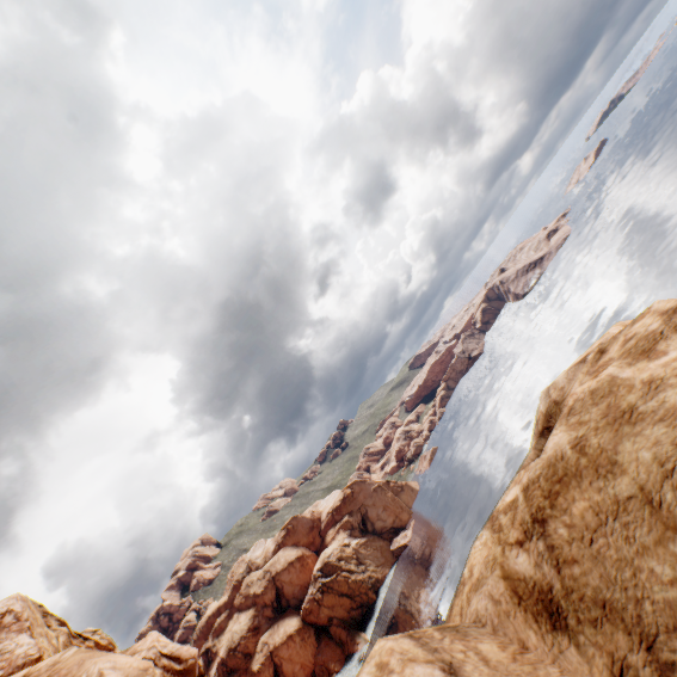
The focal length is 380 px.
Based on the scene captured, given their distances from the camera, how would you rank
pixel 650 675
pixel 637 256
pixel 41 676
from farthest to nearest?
pixel 637 256 > pixel 41 676 > pixel 650 675

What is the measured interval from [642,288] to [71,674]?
84061 mm

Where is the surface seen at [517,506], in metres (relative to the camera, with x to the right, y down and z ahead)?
(1.83, 1.74, 3.79)

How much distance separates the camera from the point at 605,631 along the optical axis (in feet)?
7.99

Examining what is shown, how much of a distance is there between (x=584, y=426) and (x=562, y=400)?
1.02 meters

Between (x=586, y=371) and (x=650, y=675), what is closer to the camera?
(x=650, y=675)

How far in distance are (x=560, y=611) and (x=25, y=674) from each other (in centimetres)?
834

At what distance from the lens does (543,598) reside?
9.76ft

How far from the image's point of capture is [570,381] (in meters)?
4.42

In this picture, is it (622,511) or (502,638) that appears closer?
(622,511)

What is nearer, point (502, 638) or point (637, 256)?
point (502, 638)

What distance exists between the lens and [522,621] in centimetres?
301

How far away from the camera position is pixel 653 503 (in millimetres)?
2334

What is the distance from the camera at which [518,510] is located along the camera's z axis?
12.1ft

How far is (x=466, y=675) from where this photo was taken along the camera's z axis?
2542mm

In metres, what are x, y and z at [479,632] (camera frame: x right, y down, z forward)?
(1.22, 2.56, 3.18)

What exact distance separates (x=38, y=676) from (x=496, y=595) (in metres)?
7.31

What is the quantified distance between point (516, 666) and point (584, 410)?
216 cm

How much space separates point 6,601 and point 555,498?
43127mm

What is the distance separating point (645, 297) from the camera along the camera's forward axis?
63.1 m

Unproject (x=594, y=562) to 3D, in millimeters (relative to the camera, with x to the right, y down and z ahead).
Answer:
(1903, 1682, 2727)

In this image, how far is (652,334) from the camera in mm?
3094

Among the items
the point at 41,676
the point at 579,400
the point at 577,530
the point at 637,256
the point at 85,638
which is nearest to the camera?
the point at 577,530
